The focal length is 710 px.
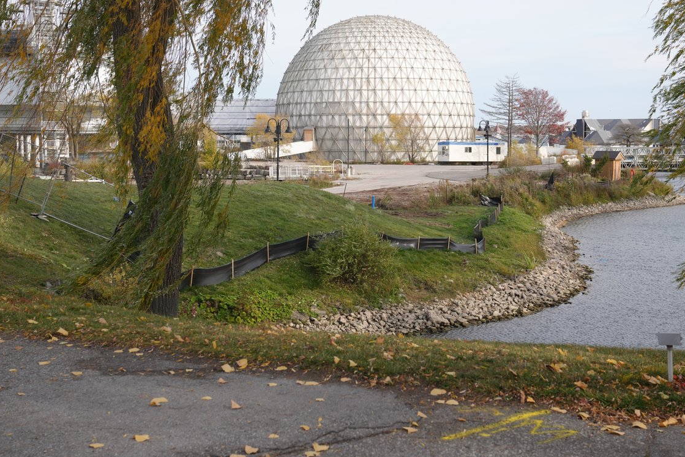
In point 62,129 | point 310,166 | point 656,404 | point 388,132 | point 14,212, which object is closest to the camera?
point 656,404

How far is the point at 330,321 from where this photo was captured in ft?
60.5

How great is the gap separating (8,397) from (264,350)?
274cm

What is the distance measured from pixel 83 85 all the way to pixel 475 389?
7348 mm

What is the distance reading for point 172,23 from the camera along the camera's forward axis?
10.1m

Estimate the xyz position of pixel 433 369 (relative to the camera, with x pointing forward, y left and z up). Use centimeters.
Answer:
(752, -97, -149)

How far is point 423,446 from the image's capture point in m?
5.53

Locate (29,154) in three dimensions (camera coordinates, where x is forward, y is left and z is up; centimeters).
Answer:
(1255, 553, 130)

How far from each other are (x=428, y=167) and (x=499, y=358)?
54192 mm

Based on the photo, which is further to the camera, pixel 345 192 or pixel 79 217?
pixel 345 192

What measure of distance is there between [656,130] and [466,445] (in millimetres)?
8426

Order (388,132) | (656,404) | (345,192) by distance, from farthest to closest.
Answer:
(388,132) > (345,192) > (656,404)

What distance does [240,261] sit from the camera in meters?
18.9

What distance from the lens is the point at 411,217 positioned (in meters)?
32.7

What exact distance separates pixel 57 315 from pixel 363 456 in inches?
240

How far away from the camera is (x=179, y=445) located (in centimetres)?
545

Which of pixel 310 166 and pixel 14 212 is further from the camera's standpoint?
pixel 310 166

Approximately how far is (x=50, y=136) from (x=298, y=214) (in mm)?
15202

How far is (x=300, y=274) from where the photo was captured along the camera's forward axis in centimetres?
2004

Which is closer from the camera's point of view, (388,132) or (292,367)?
(292,367)

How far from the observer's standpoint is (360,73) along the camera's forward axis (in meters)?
76.8

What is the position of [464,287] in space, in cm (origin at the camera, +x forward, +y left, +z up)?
(2286, -395, -188)

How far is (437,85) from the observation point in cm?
7903
